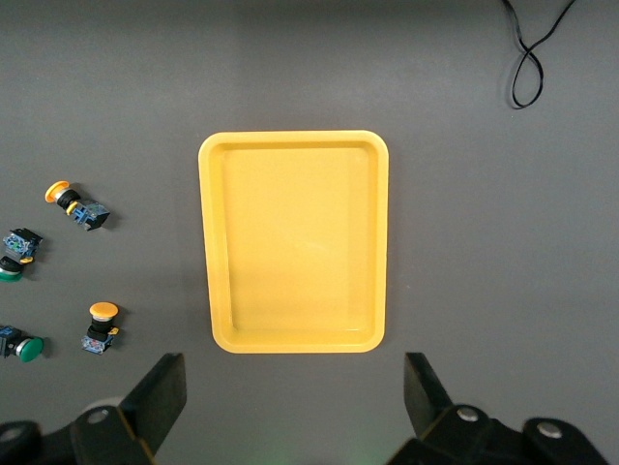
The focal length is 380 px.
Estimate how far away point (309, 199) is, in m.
0.561
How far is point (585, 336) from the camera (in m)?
0.598
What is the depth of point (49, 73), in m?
0.536
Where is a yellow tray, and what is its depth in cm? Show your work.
Location: (293, 242)
Edges: (294, 131), (294, 353)
Apparent span = 353 - 131 = 222 px
Real span ≈ 33.5 cm
Depth = focal length · real span / apparent span = 380 · 33.5 / 222 = 57.3 cm
